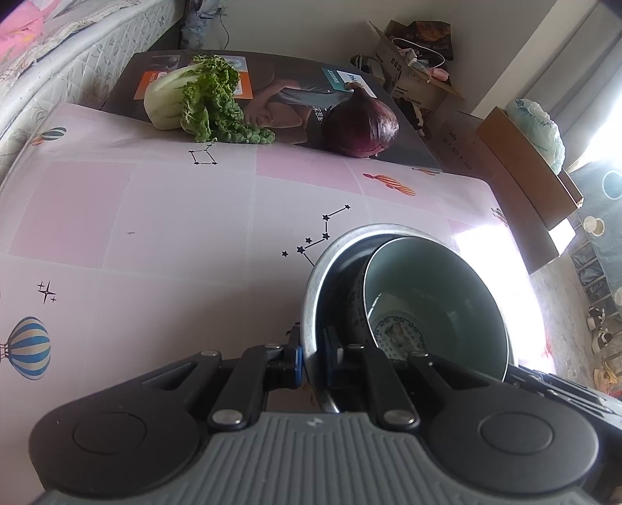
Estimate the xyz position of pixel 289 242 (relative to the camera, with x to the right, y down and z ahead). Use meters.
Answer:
(-0.018, -0.017, 0.216)

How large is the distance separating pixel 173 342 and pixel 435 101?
1.52 m

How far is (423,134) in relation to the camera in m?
1.18

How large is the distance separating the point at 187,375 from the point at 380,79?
57.56 inches

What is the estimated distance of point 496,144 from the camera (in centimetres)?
68.5

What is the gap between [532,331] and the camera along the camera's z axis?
0.27 m

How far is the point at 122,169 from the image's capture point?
0.653ft

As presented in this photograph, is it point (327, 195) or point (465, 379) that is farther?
point (327, 195)

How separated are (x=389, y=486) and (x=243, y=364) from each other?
2.34 inches

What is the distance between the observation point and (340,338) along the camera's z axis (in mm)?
136

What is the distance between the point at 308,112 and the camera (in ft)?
1.34

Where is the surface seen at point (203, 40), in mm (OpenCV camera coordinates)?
(-540, -1104, 1026)

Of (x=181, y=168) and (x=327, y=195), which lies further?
(x=327, y=195)

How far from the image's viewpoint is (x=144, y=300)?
0.529ft

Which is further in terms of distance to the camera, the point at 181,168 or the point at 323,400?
the point at 181,168

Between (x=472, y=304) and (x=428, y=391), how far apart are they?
0.14 m

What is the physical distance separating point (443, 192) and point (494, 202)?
0.13 meters

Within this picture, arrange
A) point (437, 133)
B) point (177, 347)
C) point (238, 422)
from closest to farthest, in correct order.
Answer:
1. point (238, 422)
2. point (177, 347)
3. point (437, 133)

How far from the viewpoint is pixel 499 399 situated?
0.192 ft

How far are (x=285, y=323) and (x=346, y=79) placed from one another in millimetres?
552

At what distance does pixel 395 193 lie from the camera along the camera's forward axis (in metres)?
0.29

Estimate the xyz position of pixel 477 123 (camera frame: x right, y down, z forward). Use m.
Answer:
(0.520, -0.449, 0.732)

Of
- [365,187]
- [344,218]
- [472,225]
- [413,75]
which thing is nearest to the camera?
[344,218]
